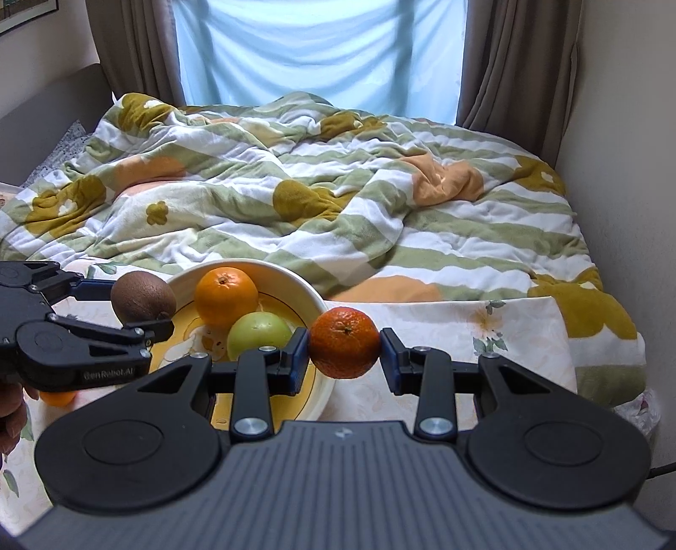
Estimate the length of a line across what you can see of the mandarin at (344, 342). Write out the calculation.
Real span ≈ 3.1 cm
Edge pixels: (344, 306), (344, 378)
Span in pixels = 378 - 306 = 72 px
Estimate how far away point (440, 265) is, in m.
0.570
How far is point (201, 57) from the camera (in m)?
1.181
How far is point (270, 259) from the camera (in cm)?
53.6
